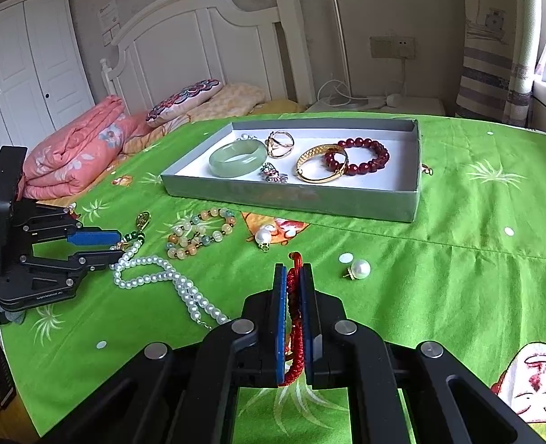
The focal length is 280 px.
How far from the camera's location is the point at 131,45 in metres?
1.29

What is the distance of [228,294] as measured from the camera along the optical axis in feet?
0.65

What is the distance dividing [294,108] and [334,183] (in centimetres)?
85.8

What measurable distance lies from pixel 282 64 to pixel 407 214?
107.7 centimetres

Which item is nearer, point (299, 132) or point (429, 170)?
point (429, 170)

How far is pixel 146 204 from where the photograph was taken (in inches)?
13.35

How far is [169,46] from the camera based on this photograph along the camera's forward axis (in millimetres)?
1200

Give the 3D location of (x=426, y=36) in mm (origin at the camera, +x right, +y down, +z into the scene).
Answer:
(559, -678, 729)

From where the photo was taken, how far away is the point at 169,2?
3.285 feet

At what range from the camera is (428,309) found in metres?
0.15

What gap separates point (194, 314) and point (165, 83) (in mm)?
1584

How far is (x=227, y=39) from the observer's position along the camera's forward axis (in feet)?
3.45

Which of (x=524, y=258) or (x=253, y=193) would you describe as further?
(x=253, y=193)

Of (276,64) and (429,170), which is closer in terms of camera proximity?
(429,170)

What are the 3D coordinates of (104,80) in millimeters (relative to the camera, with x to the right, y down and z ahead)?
(-1285, -1022, 1576)

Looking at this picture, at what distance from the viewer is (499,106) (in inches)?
19.63

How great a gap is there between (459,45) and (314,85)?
0.64m

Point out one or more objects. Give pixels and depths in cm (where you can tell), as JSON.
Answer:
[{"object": "pale jade bangle", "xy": [238, 157]}, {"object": "grey cardboard tray", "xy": [288, 196], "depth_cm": 24.9}, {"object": "red braided cord bracelet", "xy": [295, 312]}]
